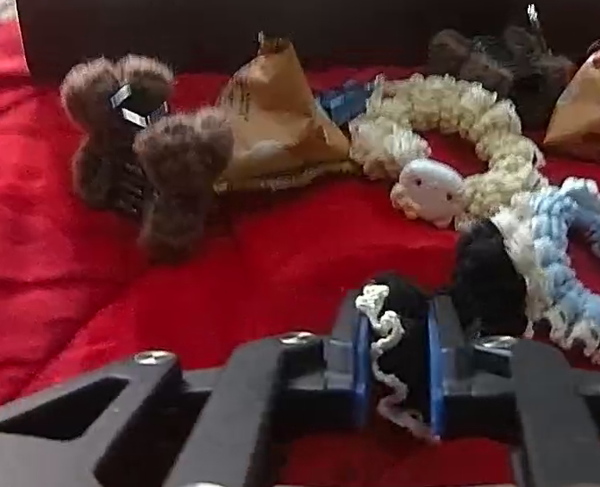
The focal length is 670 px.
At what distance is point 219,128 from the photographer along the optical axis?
183 millimetres

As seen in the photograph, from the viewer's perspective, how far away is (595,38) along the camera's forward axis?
0.288 m

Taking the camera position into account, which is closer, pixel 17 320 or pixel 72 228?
pixel 17 320

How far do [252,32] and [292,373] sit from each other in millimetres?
178

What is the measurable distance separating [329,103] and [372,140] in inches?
1.17

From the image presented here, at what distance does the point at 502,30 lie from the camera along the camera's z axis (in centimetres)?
26.8

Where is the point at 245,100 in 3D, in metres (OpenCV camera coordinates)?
(-0.018, -0.045, 0.208)

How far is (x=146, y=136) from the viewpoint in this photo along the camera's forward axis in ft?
0.567

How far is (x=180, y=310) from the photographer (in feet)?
0.593

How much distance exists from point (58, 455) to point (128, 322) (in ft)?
0.347

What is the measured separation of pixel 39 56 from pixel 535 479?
0.230 meters

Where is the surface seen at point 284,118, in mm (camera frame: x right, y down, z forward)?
(-5, -39, 206)

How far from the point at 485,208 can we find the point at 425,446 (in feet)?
0.273

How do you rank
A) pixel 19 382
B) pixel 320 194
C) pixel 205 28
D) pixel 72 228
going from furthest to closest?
pixel 205 28, pixel 320 194, pixel 72 228, pixel 19 382

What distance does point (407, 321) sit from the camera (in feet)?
0.448

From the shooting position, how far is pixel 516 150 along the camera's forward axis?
22.1 centimetres

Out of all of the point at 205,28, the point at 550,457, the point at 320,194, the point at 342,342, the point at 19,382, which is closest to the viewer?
the point at 550,457

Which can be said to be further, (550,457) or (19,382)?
(19,382)

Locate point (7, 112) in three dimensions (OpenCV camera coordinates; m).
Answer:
(-0.111, -0.045, 0.229)

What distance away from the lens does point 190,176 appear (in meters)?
0.180

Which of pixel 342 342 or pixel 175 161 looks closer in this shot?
pixel 342 342

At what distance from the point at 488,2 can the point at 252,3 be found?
100mm

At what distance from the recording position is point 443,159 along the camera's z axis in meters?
0.231
